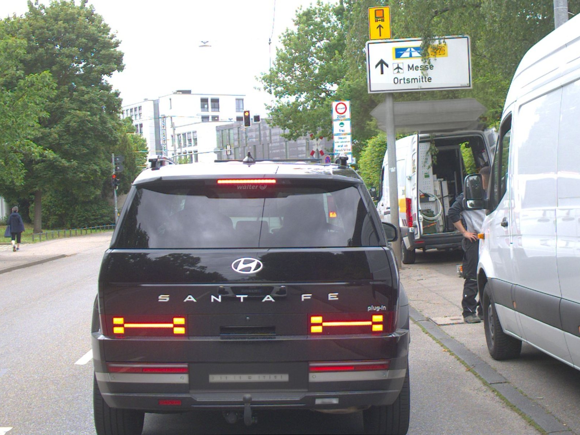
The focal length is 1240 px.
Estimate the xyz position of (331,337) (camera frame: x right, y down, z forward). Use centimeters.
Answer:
(22, 64, 666)

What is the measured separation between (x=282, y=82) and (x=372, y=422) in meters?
57.5

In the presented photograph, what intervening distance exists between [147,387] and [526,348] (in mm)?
4701

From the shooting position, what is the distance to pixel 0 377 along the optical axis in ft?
34.6

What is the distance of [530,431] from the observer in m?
8.06

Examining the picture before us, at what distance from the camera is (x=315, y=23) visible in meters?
63.5

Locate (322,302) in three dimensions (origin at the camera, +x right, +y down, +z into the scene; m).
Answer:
(0.17, 0.45, 6.65)

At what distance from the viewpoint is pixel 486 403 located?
9126 millimetres

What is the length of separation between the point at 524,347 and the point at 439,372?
0.76 meters

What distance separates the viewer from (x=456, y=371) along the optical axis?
1076cm

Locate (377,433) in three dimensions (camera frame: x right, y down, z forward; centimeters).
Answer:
(53, 129, 747)

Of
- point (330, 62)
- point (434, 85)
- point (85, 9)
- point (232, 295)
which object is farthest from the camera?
point (330, 62)

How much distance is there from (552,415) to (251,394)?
8.99 feet

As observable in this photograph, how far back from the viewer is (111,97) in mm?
59911

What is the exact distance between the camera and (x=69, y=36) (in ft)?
196

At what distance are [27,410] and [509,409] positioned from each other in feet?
11.2

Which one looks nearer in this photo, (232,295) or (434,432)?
(232,295)

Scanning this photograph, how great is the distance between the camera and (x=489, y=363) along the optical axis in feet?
35.6

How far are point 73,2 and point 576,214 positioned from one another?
5617 cm

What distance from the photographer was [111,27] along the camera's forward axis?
62.1 metres

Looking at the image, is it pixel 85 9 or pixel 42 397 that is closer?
pixel 42 397

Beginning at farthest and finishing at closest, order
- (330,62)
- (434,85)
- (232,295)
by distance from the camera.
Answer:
(330,62)
(434,85)
(232,295)

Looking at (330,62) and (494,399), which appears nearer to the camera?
(494,399)
